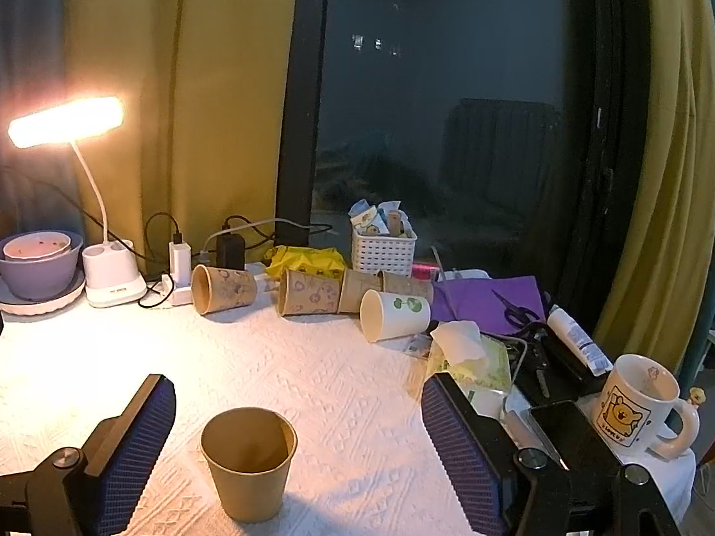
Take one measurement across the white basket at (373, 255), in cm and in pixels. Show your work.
Physical size ≈ 10.2 cm
Opposite edges: (352, 250), (414, 255)
Size in the image = √((414 - 352)² + (255 - 250)²) = 62 px
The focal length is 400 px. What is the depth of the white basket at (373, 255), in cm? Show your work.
Depth = focal length × physical size / size in the image = 400 × 10.2 / 62 = 65.8 cm
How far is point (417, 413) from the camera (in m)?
0.398
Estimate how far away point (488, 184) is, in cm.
88.4
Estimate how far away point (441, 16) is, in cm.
67.6
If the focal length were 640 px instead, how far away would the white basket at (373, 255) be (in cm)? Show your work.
Depth = focal length × physical size / size in the image = 640 × 10.2 / 62 = 105.3 cm
